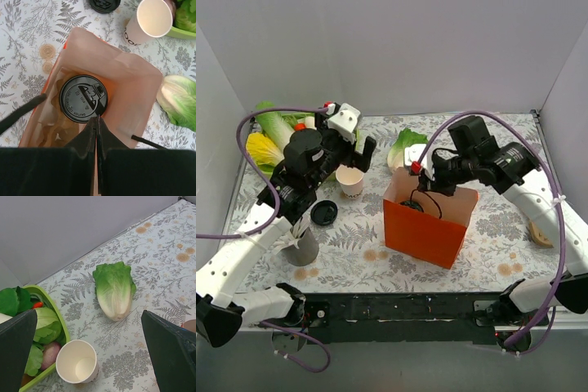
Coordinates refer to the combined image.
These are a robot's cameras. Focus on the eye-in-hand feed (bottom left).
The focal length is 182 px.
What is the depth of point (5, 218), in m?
0.49
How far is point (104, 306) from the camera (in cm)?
48.0
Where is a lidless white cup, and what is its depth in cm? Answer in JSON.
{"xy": [77, 361], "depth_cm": 44.5}
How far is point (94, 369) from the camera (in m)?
0.37
